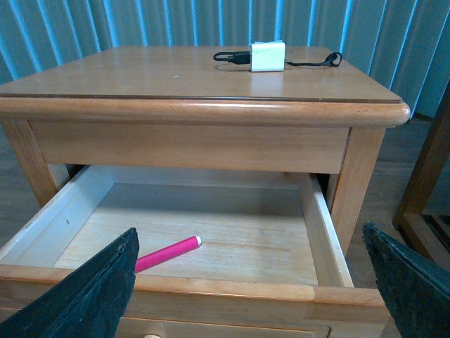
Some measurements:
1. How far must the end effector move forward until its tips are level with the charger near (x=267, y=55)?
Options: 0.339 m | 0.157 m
0.339 m
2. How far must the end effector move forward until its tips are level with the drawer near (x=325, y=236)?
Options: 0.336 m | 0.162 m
0.162 m
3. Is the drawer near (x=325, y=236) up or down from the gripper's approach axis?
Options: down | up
down
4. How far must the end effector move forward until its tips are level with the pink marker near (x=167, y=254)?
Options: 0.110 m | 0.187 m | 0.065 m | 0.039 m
0.187 m
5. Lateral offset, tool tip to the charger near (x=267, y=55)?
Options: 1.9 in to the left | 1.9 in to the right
1.9 in to the right
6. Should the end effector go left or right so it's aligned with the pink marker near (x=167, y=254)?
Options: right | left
left
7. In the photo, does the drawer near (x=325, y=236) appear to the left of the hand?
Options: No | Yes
No
